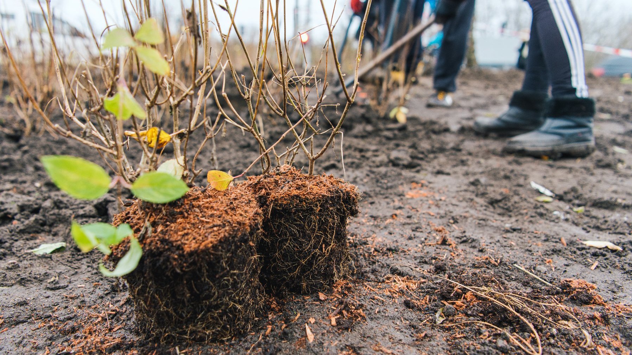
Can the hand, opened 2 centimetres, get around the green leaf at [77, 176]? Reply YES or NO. NO
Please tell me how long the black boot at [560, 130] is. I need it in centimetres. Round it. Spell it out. twenty-seven centimetres
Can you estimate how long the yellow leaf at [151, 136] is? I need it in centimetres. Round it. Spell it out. six centimetres
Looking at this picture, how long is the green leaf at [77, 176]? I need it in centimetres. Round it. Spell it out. seven centimetres
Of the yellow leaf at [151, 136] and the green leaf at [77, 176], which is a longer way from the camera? the yellow leaf
